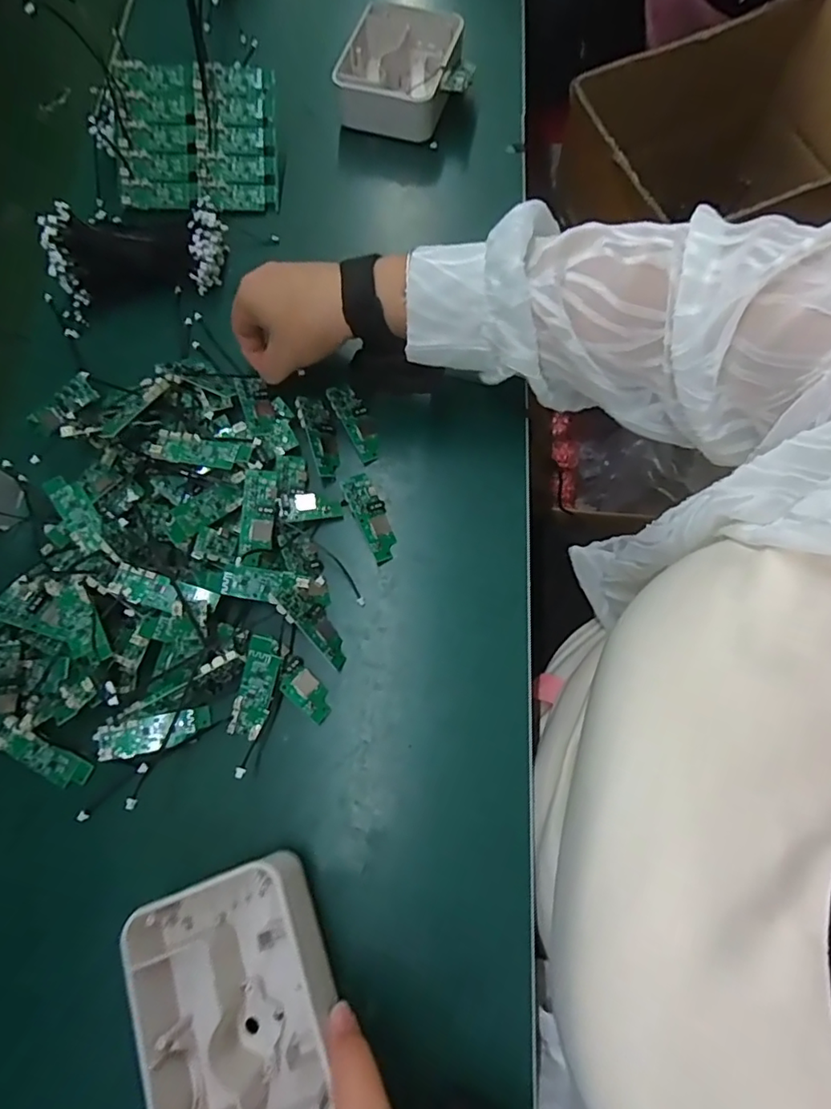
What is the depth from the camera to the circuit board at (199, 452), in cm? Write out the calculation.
Edge pixels: (149, 443), (249, 458)
Real size across the line of sight ≈ 7.6 cm
Size in pixels = √((249 − 149)² + (458 − 443)²) = 101 px
Focal length ≈ 560 px
Depth = focal length × real size ÷ size in pixels = 560 × 7.6 ÷ 101 = 42.1 cm
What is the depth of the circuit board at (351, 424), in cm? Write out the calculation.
Edge pixels: (334, 386), (375, 461)
Real size across the line of sight ≈ 6.9 cm
Size in pixels = √((375 − 334)² + (461 − 386)²) = 85 px
Depth = focal length × real size ÷ size in pixels = 560 × 6.9 ÷ 85 = 45.5 cm
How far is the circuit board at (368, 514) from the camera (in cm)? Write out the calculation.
Edge pixels: (351, 476), (392, 557)
Real size across the line of sight ≈ 6.9 cm
Size in pixels = √((392 − 351)² + (557 − 476)²) = 91 px
Depth = focal length × real size ÷ size in pixels = 560 × 6.9 ÷ 91 = 42.5 cm
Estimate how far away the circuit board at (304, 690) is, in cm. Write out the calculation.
Edge pixels: (283, 666), (327, 717)
Real size across the line of sight ≈ 4.7 cm
Size in pixels = √((327 − 283)² + (717 − 666)²) = 67 px
Depth = focal length × real size ÷ size in pixels = 560 × 4.7 ÷ 67 = 39.3 cm
